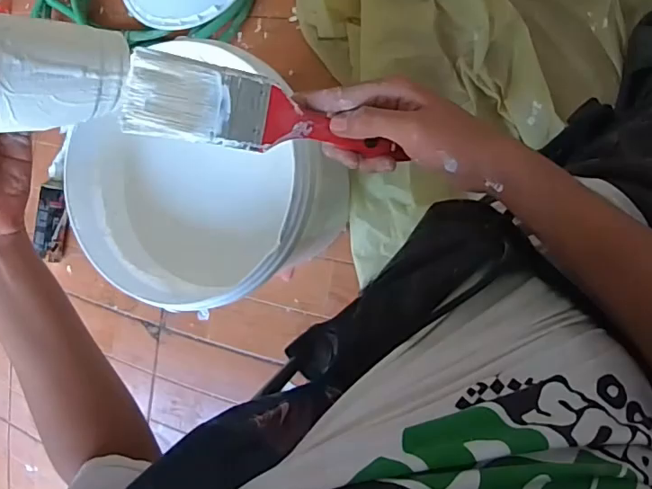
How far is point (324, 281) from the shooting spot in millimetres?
933

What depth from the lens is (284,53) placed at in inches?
36.94

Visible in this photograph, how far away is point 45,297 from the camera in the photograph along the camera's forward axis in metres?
0.365

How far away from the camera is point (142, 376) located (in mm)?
1020

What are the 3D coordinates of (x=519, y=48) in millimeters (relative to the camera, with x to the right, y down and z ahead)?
(319, -302, 810)

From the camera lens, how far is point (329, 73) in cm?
91.8

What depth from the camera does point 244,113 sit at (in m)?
0.339

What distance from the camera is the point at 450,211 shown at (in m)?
0.442

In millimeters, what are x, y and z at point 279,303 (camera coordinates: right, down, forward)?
(-79, 101, 944)

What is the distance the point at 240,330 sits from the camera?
3.207ft

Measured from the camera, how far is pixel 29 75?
27.2 centimetres
